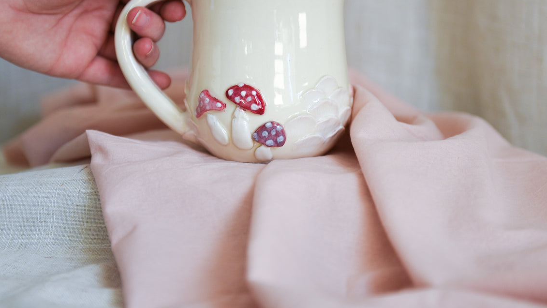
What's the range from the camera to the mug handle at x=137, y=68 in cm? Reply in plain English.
The depth is 42.8 centimetres.
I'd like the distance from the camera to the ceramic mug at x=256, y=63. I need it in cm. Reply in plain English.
Depth: 39.1 centimetres.
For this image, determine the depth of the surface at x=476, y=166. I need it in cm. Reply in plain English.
About 37.9 centimetres.
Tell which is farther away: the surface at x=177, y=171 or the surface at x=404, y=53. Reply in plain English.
I think the surface at x=404, y=53.
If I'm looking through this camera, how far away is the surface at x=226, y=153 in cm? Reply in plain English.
I'd estimate 40.6 centimetres.
